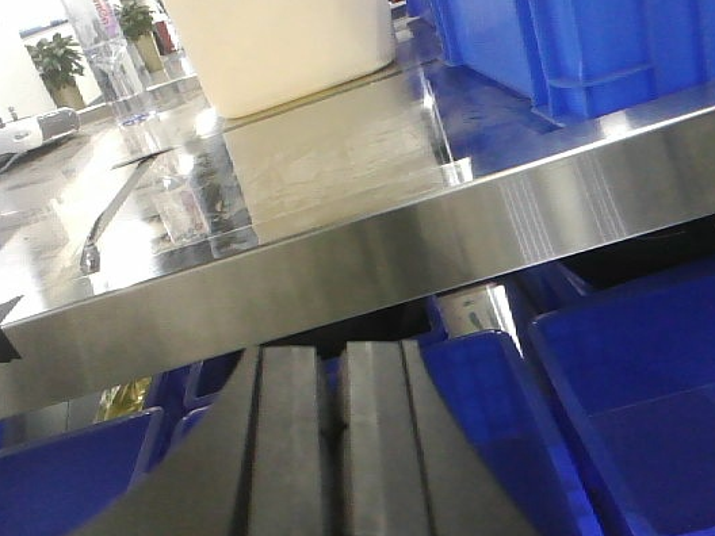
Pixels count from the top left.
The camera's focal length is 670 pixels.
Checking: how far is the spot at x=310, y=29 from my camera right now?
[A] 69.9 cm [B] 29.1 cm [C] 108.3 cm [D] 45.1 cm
A
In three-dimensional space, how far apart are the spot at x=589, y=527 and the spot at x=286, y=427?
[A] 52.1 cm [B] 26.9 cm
A
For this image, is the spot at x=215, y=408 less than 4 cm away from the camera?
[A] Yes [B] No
B
